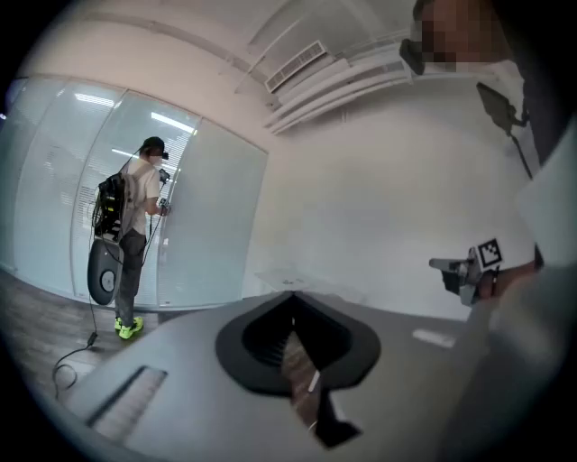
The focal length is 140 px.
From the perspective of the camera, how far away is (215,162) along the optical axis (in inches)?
50.49

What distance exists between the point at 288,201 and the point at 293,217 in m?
0.239

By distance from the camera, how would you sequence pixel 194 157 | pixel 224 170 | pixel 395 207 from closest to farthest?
pixel 395 207 → pixel 194 157 → pixel 224 170

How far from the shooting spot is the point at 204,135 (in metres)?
1.139

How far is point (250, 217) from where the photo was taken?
5.496ft

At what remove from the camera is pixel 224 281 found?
1520 mm

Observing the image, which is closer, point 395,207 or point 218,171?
point 395,207

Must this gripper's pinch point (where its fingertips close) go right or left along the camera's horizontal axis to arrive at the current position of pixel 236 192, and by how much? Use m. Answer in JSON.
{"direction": "left", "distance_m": 0.618}

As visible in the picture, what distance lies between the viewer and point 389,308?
76.8 cm

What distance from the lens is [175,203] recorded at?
42.20 inches

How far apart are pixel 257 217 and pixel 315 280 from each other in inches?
40.96

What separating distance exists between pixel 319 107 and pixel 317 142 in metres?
0.402

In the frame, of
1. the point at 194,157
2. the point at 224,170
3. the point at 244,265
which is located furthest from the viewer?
the point at 244,265

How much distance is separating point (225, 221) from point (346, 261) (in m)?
1.313

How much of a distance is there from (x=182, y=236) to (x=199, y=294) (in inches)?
27.18

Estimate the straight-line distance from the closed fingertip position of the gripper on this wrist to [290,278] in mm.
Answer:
1114

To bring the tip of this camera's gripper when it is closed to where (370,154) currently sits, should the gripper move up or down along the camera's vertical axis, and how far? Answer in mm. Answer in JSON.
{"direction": "up", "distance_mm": 723}

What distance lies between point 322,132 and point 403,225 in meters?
1.399

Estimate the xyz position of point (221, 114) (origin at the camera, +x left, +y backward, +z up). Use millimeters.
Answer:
(777, -1197, 1327)

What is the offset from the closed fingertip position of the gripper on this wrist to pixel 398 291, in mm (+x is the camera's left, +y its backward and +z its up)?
(-766, -643, -384)

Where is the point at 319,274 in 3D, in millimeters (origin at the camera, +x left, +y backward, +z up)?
(-294, -1240, -437)

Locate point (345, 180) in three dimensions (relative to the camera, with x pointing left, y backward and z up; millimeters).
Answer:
(-535, -1182, 451)

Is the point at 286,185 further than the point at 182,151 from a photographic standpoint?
Yes

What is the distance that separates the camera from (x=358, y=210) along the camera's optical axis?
3.516 ft

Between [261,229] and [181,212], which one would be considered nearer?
[181,212]

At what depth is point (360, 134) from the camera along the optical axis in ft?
3.649

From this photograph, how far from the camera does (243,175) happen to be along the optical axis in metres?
1.542
